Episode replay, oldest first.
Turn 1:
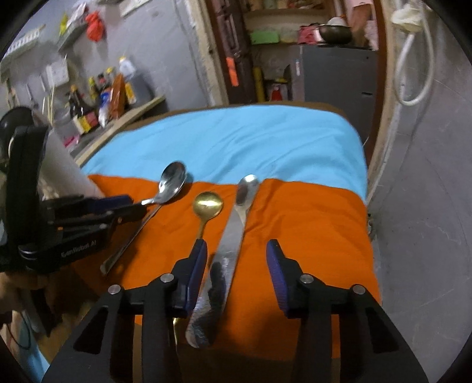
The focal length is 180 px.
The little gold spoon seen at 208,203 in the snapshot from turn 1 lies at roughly 6.7 inches from the camera.
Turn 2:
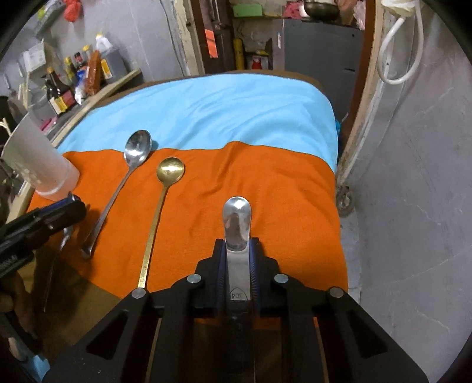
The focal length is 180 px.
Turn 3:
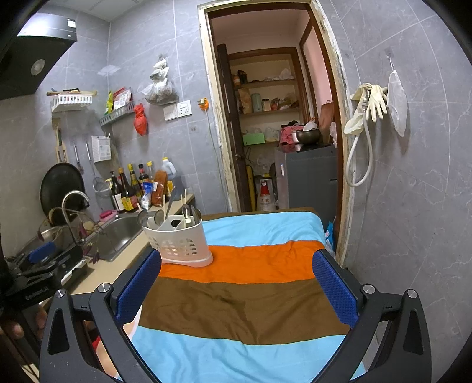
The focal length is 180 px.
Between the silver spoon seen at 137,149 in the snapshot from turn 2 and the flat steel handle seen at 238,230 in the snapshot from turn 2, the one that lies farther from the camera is the silver spoon.
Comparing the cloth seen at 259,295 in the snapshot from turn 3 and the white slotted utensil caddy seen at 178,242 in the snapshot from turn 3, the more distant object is the white slotted utensil caddy.
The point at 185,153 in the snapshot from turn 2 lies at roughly 7.2 inches from the camera.
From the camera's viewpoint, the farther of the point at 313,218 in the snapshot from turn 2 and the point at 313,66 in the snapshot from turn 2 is the point at 313,66 in the snapshot from turn 2.
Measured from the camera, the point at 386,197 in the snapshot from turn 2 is 22.9 inches away.
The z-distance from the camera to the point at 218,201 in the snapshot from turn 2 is 5.8 inches.
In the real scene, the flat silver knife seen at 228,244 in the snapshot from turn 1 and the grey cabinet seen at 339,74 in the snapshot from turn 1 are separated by 40.6 inches, point to point.
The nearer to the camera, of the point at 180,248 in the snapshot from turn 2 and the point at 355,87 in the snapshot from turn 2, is the point at 180,248 in the snapshot from turn 2.
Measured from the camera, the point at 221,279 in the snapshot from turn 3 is 16.0 inches away.
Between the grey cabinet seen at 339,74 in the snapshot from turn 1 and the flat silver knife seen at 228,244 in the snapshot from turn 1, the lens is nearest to the flat silver knife.
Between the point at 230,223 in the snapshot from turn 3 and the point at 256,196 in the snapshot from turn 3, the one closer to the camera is the point at 230,223 in the snapshot from turn 3.
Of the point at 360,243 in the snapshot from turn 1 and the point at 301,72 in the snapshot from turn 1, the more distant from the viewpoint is the point at 301,72 in the snapshot from turn 1.
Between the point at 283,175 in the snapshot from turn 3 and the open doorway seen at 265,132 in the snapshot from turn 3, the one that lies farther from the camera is the open doorway seen at 265,132 in the snapshot from turn 3.
